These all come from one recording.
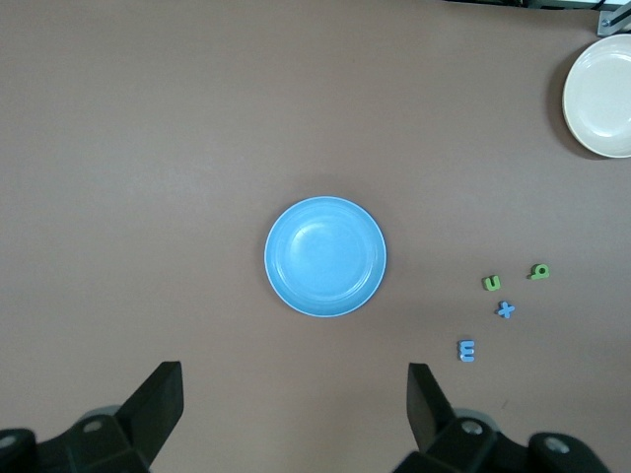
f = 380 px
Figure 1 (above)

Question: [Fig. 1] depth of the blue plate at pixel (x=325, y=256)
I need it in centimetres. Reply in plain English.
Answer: The camera is separated from the blue plate at pixel (x=325, y=256) by 64.8 centimeters.

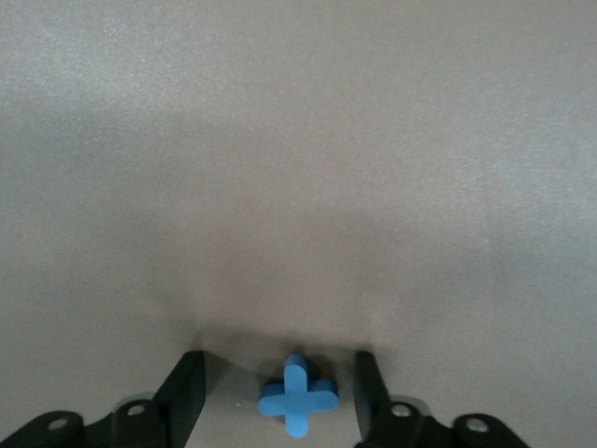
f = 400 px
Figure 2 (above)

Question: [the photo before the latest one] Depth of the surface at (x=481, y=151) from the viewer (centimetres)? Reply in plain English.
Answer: The camera depth at the surface at (x=481, y=151) is 65.3 centimeters.

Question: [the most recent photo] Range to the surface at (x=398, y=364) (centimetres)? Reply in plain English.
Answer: The picture puts the surface at (x=398, y=364) at a depth of 14.9 centimeters.

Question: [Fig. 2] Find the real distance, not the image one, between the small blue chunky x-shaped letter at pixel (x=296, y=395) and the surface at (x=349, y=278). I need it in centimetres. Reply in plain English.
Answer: Measured in 3D, the distance from the small blue chunky x-shaped letter at pixel (x=296, y=395) to the surface at (x=349, y=278) is 4.7 centimeters.

